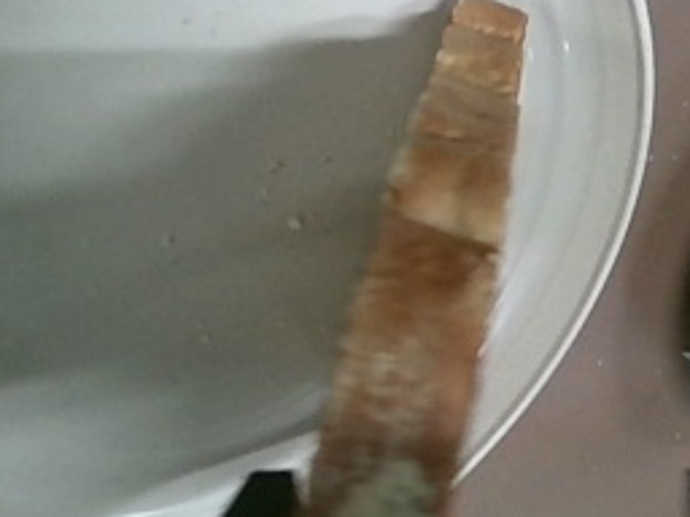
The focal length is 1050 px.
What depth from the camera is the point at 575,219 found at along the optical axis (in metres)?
0.28

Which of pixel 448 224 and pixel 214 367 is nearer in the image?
pixel 448 224

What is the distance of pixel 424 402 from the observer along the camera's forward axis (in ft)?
0.49

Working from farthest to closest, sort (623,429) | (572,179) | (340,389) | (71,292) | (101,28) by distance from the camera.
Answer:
(623,429) > (572,179) > (71,292) > (101,28) > (340,389)

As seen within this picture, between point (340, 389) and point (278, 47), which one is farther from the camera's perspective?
point (278, 47)

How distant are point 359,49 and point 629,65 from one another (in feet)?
0.24

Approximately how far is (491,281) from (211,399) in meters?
0.11

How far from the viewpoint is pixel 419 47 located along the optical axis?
0.793ft

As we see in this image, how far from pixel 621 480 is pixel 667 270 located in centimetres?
10.0

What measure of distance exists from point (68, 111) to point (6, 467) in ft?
0.26

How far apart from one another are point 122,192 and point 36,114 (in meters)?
0.03

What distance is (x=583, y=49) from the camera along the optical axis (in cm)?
25.8

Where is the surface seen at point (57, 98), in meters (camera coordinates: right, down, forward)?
(-0.050, -0.029, 0.198)

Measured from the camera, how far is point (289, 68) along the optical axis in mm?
226

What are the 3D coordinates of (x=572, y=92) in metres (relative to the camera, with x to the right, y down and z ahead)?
(0.059, -0.043, 0.266)

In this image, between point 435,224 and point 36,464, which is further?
point 36,464

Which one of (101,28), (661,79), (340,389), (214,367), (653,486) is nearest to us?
(340,389)

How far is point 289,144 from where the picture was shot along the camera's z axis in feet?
0.78

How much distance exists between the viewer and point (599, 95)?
265 millimetres

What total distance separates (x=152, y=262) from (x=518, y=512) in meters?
0.20

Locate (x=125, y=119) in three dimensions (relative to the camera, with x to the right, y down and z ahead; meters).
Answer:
(-0.041, -0.027, 0.208)

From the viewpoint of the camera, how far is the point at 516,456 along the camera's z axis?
1.186 feet

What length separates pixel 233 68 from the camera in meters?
0.22
